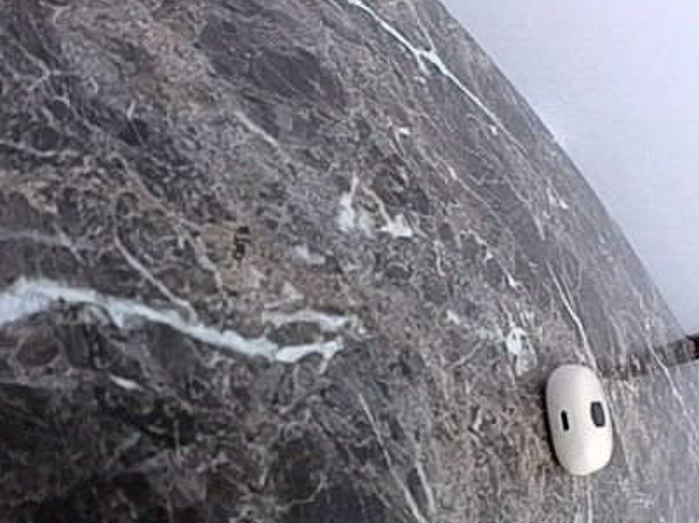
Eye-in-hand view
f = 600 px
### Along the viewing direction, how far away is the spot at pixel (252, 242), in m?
0.157 m.

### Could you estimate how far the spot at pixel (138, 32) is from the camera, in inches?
6.0 in.

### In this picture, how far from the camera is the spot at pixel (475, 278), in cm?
25.4 cm.

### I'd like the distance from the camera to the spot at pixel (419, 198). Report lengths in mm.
241 mm.

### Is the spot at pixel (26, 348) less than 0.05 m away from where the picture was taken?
No.

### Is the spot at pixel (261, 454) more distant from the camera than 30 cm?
No.

